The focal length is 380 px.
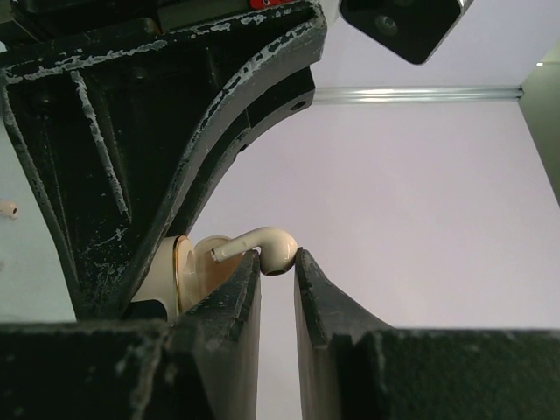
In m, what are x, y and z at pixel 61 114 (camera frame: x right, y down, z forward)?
(-0.070, -0.031, 0.119)

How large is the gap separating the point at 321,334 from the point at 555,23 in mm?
947

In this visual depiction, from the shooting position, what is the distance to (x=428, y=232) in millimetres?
807

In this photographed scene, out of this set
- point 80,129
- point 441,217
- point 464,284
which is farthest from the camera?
point 441,217

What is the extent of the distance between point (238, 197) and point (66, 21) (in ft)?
2.496

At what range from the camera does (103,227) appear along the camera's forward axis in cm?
11.8

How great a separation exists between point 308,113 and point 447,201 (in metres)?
0.393

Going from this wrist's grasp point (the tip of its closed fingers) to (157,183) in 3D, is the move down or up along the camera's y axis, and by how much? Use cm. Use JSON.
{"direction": "up", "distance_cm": 2.7}

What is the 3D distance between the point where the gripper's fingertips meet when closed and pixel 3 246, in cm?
34.4

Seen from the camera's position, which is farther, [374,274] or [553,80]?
[553,80]

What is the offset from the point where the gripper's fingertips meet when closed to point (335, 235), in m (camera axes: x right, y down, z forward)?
(0.122, 0.038, 0.670)

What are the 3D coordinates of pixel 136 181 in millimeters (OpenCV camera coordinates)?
(-46, -9, 119)

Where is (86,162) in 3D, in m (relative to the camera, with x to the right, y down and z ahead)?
(-0.061, -0.015, 0.119)

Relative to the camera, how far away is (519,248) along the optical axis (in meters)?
0.783

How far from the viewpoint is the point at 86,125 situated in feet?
0.389

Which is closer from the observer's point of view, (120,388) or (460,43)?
(120,388)

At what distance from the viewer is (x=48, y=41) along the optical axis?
0.352 ft

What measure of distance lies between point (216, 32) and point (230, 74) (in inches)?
0.49

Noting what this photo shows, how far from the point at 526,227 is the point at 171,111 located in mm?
884

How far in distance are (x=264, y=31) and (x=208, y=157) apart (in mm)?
55

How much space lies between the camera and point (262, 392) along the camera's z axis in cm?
70.4

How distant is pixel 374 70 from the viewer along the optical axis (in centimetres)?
90.0

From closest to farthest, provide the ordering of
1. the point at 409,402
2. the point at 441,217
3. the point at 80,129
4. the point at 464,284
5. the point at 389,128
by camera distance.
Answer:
1. the point at 409,402
2. the point at 80,129
3. the point at 464,284
4. the point at 441,217
5. the point at 389,128

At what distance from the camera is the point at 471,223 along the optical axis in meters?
0.809

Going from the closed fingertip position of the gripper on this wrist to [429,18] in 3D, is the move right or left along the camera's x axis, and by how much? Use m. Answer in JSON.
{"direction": "right", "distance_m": 0.053}

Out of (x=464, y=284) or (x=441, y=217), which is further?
(x=441, y=217)

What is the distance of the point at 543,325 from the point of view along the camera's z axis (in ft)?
2.369
